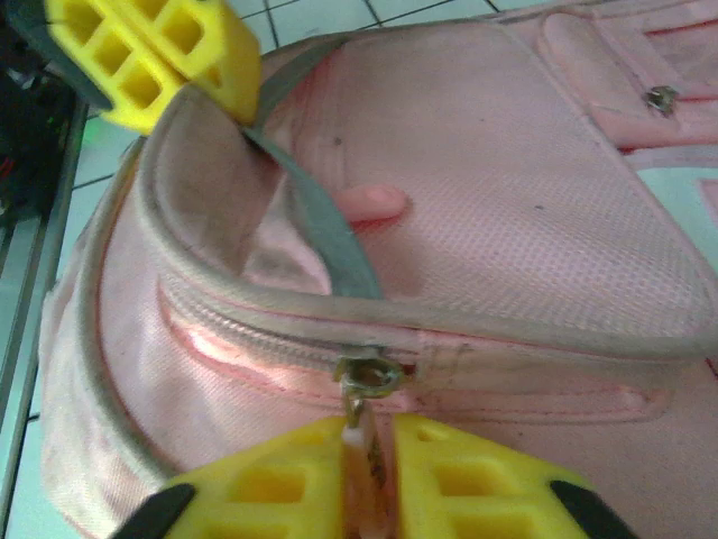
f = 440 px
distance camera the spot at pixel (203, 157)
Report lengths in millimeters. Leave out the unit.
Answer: 116
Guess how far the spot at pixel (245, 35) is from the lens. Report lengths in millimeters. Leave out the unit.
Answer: 147
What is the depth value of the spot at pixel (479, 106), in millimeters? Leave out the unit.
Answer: 175
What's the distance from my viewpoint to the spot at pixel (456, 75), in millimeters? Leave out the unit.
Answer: 192
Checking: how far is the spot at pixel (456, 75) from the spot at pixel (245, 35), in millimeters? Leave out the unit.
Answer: 93
